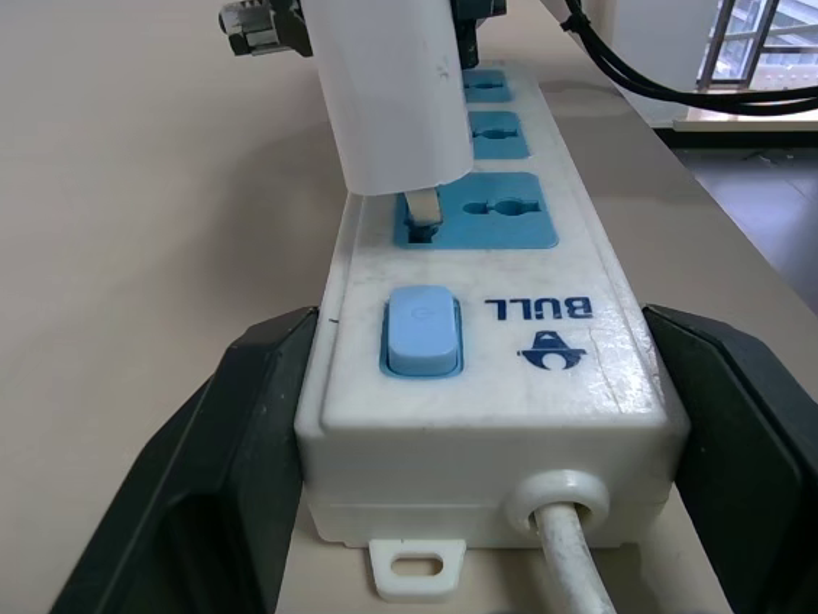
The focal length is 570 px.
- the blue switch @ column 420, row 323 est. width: 1.1 cm
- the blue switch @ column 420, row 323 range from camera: 9.1 cm
